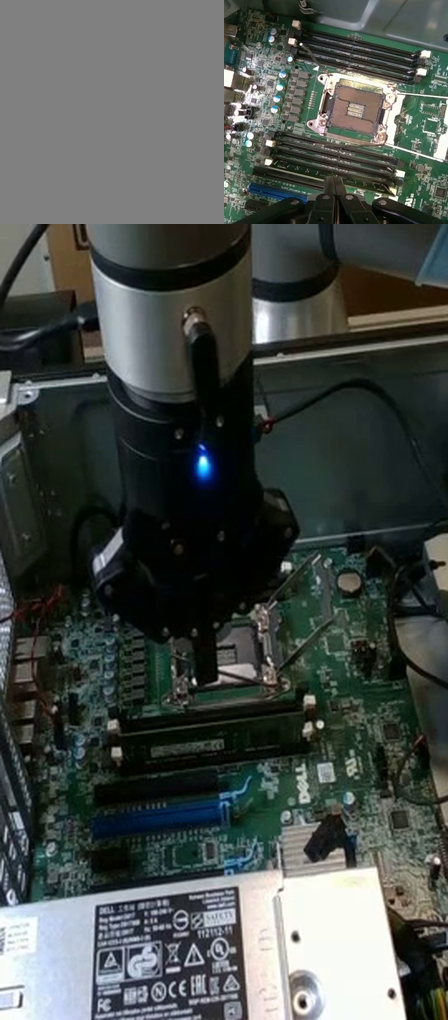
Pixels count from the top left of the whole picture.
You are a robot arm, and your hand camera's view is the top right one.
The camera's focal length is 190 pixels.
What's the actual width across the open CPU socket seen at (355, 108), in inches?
Best guess: 3.4 inches.

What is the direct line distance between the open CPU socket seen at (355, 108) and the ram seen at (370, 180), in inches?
I'd say 3.4 inches.

